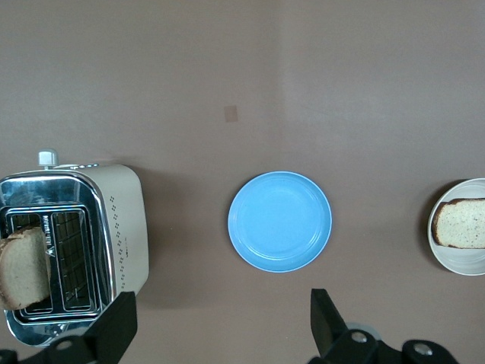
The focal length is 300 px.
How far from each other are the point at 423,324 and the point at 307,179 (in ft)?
1.351

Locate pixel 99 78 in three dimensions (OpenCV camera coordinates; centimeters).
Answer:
(-26.3, -19.0, 54.3)

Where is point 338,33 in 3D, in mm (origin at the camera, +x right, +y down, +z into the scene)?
(179, -273, 542)

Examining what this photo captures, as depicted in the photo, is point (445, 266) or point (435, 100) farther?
point (445, 266)

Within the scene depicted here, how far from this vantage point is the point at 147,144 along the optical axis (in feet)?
1.834

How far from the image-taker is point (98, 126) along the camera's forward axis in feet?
1.813

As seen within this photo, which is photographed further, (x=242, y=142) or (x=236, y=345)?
(x=236, y=345)

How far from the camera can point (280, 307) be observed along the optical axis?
1.986ft

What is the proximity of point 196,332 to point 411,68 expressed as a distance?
0.674 meters

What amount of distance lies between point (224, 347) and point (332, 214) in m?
0.360

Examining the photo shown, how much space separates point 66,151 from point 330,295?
594 mm

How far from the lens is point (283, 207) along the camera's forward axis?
0.573 m

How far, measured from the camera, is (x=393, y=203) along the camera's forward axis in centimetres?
58.4

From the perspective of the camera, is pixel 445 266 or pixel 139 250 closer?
pixel 139 250

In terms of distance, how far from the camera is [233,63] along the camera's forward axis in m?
0.545

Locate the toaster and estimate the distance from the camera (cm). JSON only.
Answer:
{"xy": [70, 247], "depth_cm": 42.4}

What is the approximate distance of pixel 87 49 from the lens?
0.536 meters

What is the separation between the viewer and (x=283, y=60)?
0.546 m
